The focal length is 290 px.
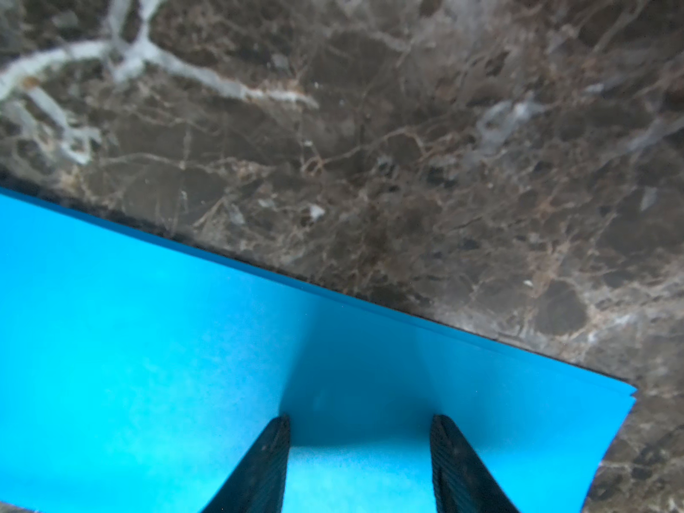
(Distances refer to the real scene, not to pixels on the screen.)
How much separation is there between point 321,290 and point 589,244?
81 millimetres

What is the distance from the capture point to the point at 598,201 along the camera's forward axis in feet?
0.260

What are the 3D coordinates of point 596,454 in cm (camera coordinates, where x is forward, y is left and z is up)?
(9.3, -8.8, -6.4)

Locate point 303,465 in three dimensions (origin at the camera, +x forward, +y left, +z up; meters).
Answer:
(0.097, 0.013, -0.066)

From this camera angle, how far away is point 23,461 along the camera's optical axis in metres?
0.101

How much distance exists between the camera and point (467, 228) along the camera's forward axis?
0.082m

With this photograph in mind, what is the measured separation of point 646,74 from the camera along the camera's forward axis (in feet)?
0.240

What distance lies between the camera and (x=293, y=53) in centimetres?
7.6

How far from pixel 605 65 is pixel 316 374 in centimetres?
11.4

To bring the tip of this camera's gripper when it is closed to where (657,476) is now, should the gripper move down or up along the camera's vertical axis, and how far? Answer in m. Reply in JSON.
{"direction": "down", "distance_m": 0.021}

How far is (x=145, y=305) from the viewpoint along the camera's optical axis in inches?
3.51

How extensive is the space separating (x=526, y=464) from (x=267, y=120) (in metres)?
0.131

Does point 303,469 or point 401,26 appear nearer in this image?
point 401,26

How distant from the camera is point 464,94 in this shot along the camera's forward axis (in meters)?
0.076

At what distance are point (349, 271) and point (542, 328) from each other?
6.3 centimetres

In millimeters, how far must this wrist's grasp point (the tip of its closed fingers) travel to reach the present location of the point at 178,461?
62

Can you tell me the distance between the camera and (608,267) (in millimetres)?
83

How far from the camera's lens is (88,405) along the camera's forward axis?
0.316 ft

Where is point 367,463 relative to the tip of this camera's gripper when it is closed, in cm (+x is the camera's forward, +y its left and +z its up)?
(0.2, -0.3, -1.3)

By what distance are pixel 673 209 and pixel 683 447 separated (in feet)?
0.260

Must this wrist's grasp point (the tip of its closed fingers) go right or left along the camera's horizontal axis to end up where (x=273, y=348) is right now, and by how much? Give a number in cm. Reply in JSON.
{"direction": "left", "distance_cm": 2.7}

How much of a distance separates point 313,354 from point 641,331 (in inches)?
4.10

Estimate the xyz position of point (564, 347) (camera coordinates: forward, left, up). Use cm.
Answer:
(8.8, -7.1, -2.7)
